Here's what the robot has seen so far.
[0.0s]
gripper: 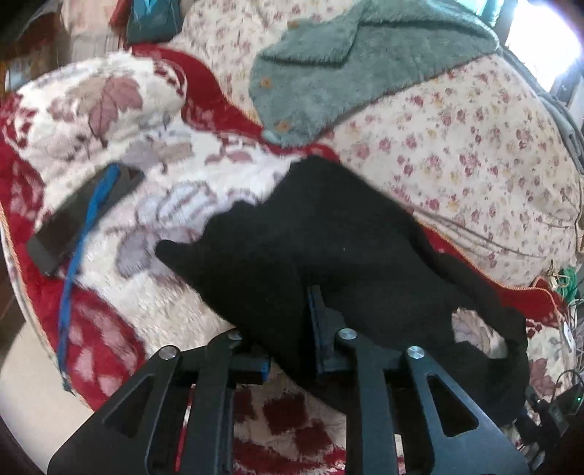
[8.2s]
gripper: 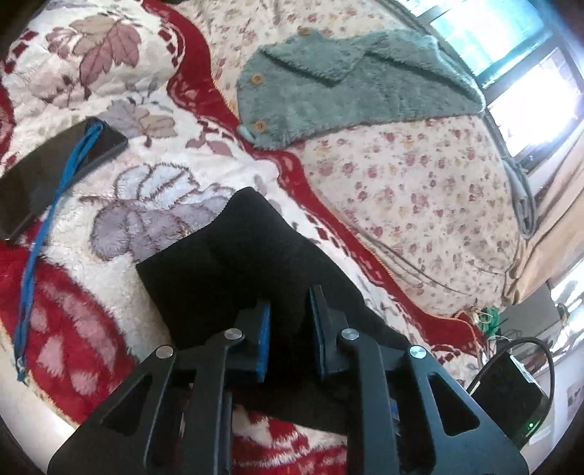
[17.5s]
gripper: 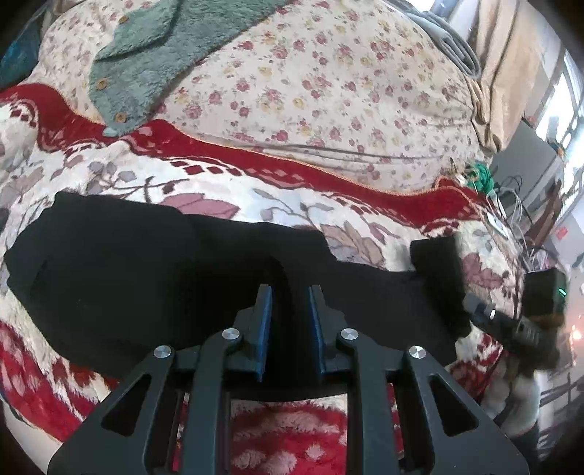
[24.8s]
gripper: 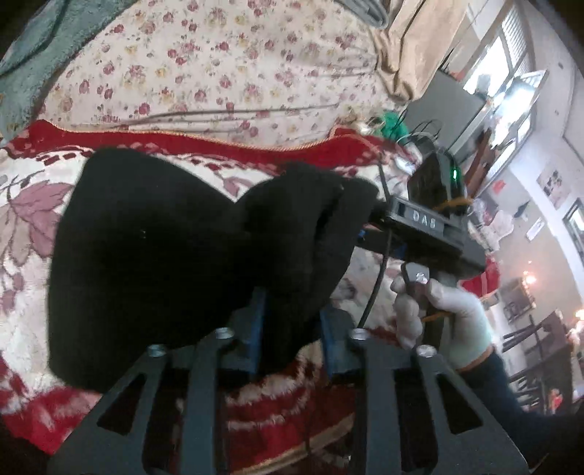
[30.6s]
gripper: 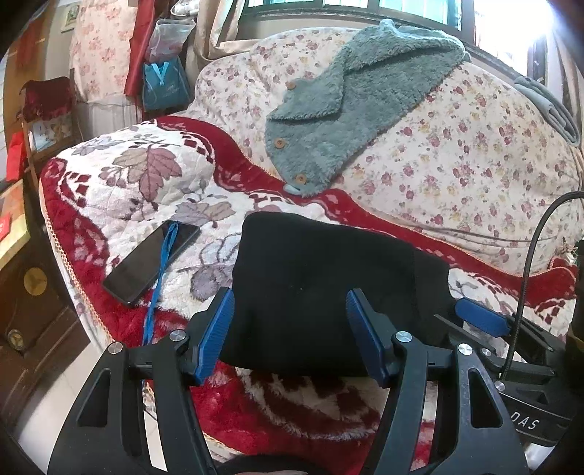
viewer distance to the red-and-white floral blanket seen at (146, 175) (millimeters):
360
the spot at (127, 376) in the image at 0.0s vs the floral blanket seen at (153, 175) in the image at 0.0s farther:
floral blanket seen at (153, 175) in the image at 0.0s
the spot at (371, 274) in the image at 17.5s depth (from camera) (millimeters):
219
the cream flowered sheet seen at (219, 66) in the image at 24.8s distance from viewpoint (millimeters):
357
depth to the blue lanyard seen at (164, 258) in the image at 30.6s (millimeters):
257
